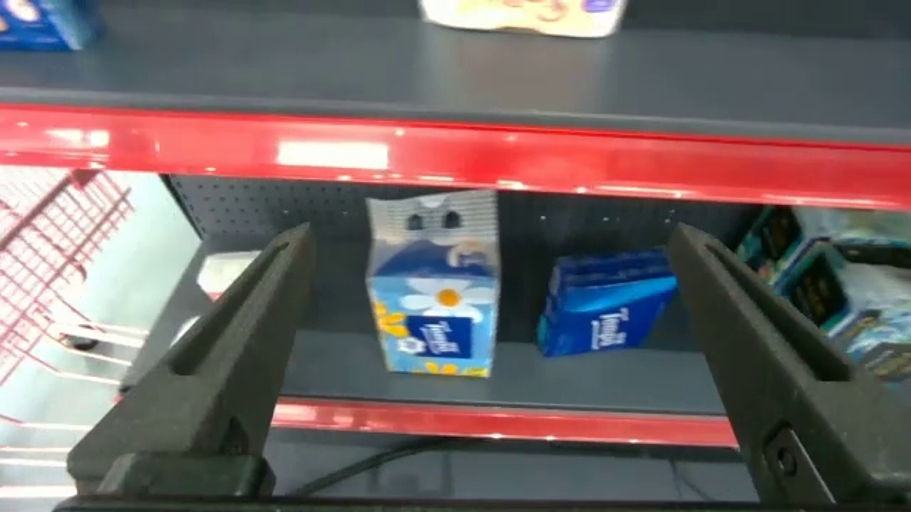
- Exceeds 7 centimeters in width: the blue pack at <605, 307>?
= yep
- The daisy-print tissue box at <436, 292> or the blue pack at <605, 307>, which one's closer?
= daisy-print tissue box
